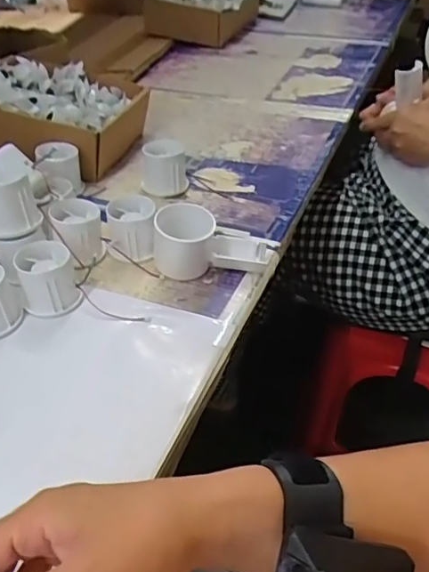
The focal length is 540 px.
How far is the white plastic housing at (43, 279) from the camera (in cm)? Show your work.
Opposite edges: (36, 241), (57, 316)
Actual size ~ 7.4 cm
Size in pixels = sqrt((57 - 36)**2 + (316 - 241)**2) = 78 px
Depth = focal length * actual size / size in pixels = 540 * 7.4 / 78 = 51.2 cm
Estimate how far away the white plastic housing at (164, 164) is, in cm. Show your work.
Opposite edges: (164, 138), (164, 197)
Actual size ~ 7.2 cm
Size in pixels = 197 - 138 = 59 px
Depth = focal length * actual size / size in pixels = 540 * 7.2 / 59 = 65.9 cm
